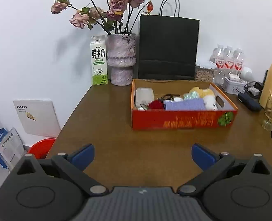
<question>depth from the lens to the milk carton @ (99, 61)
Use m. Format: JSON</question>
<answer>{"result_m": 0.667}</answer>
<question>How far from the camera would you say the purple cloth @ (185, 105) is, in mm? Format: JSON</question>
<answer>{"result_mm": 483}</answer>
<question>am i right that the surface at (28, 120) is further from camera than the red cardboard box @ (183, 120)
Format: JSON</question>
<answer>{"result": true}</answer>
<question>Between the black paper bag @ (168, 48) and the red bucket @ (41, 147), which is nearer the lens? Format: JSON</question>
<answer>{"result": "black paper bag"}</answer>
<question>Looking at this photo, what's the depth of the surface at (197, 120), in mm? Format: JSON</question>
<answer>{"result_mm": 412}</answer>
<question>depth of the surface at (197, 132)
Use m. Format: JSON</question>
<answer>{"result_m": 0.421}</answer>
